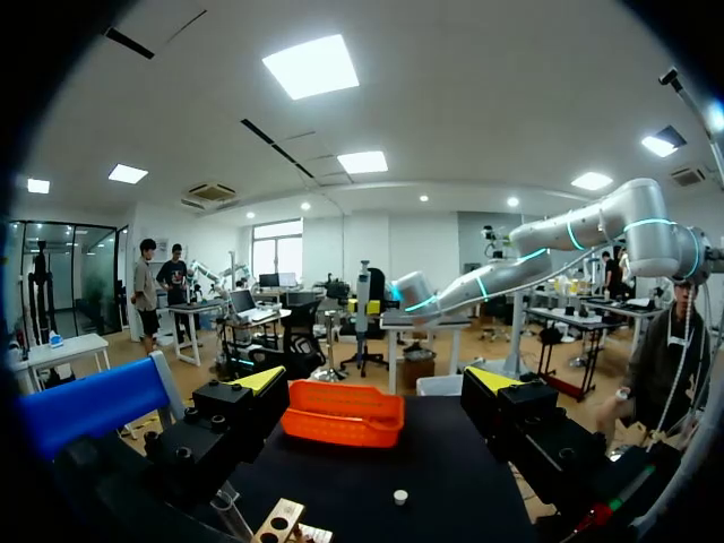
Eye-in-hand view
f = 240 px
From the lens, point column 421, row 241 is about 5.26 m away.
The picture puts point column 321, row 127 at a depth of 2.08 m.
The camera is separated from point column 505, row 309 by 3.88 m.
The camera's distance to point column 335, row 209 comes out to 5.05 m.
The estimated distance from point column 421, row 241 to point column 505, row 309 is 2.37 m.
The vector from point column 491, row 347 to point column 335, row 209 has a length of 4.10 m.
